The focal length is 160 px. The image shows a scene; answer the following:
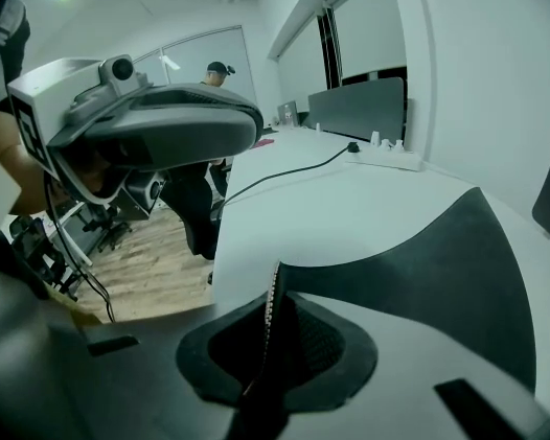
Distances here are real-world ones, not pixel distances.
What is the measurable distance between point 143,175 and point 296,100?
79.82 inches

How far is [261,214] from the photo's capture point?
0.978 ft

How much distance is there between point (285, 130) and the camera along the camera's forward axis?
127.3cm

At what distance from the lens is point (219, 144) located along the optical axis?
0.267 ft

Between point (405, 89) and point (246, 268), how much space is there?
671mm

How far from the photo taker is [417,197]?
0.803ft

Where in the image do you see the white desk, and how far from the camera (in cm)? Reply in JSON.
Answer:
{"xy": [342, 195], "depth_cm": 29.7}

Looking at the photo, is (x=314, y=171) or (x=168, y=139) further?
(x=314, y=171)

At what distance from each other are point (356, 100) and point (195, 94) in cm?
73.5

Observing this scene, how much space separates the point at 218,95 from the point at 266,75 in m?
2.58

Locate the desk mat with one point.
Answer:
(436,269)

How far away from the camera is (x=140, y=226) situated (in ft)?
7.16

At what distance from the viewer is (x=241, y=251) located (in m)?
0.23

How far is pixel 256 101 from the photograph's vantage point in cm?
195.4

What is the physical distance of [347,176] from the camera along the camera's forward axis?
0.36 meters

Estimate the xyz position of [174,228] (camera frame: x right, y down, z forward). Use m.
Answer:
(-1.341, 0.122, 1.910)

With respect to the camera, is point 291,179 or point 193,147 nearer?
point 193,147

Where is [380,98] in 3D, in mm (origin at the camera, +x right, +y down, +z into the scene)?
(376, -432, 410)

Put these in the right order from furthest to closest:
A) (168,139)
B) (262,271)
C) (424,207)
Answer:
1. (424,207)
2. (262,271)
3. (168,139)
